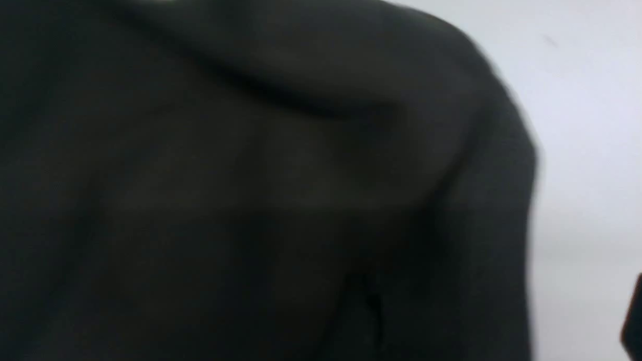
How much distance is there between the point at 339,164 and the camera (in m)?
0.192

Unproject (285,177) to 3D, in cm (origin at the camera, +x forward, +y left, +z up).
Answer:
(19.2, 1.5, 0.1)

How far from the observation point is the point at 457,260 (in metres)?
0.181

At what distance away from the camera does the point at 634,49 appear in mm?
197

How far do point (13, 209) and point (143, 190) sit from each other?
0.159 feet

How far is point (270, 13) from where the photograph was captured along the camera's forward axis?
0.635 feet

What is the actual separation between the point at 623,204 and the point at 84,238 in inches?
8.72

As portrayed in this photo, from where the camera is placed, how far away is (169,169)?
0.194 metres

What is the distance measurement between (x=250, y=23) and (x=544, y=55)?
122 mm

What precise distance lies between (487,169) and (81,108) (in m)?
0.163

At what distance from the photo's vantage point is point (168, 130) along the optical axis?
19.5 centimetres

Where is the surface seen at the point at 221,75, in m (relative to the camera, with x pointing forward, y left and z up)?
(0.192, 0.040, 0.042)

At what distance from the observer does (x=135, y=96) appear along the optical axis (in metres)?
0.195

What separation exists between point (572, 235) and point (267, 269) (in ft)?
0.416

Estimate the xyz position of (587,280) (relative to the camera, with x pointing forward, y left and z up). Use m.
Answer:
(0.197, -0.111, -0.042)

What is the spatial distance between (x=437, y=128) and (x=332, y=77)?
46 mm

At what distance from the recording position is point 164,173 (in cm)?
19.4

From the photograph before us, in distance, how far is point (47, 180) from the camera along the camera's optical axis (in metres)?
0.189
